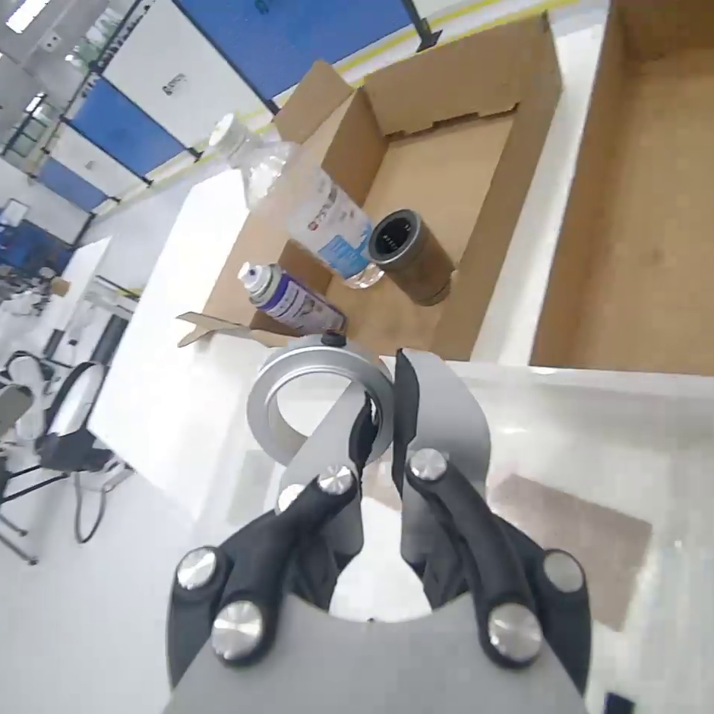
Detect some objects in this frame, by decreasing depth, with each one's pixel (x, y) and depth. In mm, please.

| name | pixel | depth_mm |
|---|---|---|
| cardboard box | [59, 287] | 2296 |
| cardboard box | [454, 134] | 384 |
| spray can | [271, 289] | 314 |
| black metal cylinder | [402, 244] | 307 |
| clear plastic bottle | [280, 182] | 273 |

